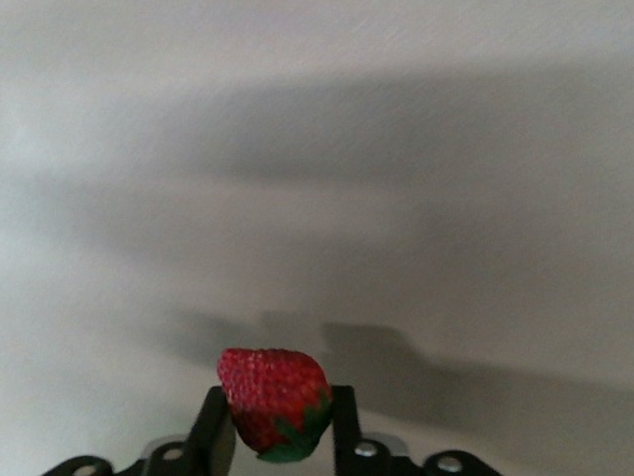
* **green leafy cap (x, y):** (301, 438)
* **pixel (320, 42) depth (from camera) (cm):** 14.8
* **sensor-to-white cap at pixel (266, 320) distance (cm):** Can't see any white cap.
